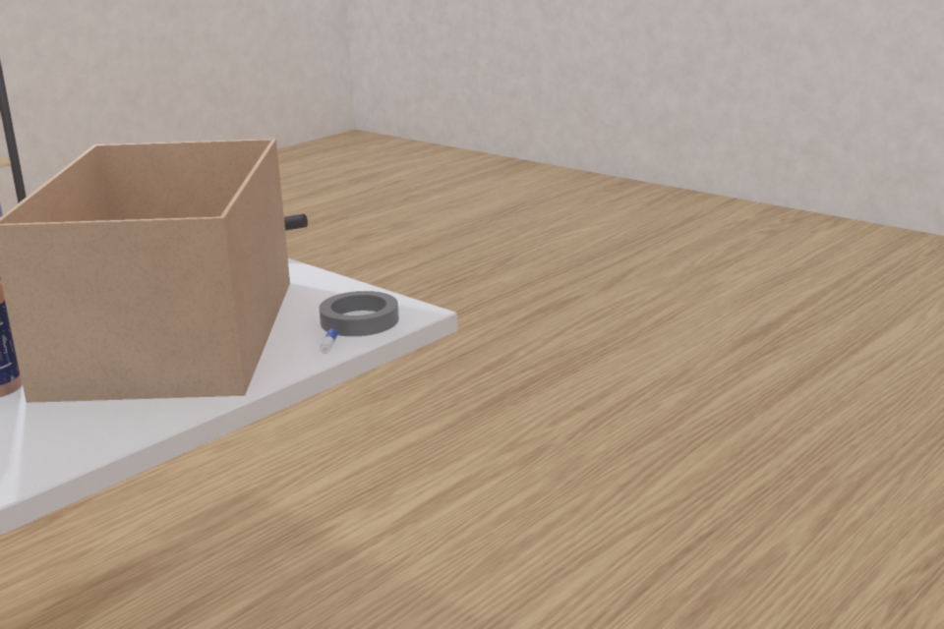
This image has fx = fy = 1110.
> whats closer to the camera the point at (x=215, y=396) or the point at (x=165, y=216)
The point at (x=215, y=396).
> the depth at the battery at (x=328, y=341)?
143 centimeters.
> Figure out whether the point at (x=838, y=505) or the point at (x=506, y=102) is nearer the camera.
The point at (x=838, y=505).
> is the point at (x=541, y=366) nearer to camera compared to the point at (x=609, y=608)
No.
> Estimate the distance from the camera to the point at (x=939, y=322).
347 centimeters.
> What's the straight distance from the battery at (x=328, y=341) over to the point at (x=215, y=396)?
17 centimeters.
